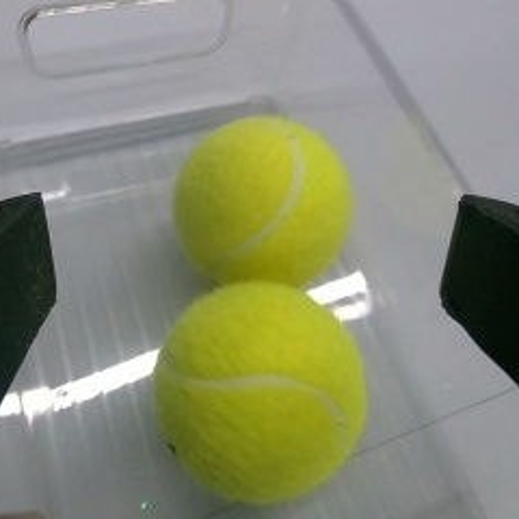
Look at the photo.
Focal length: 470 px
- Not the length, the width: how wide is the yellow-green tennis ball near <260, 405>? Answer in meters.
- Something like 0.062 m.
- Depth estimate for the yellow-green tennis ball near <260, 405>, please. Answer in meters.
- It's 0.125 m away.
